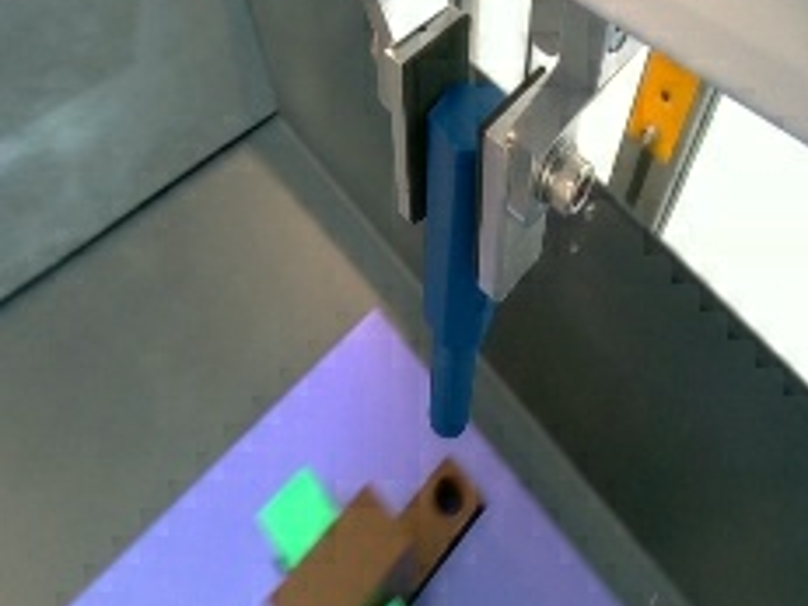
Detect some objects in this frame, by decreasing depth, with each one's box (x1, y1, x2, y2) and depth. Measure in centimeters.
brown block with holes: [399, 459, 483, 595], 33.9 cm
green cube: [259, 469, 339, 571], 27.5 cm

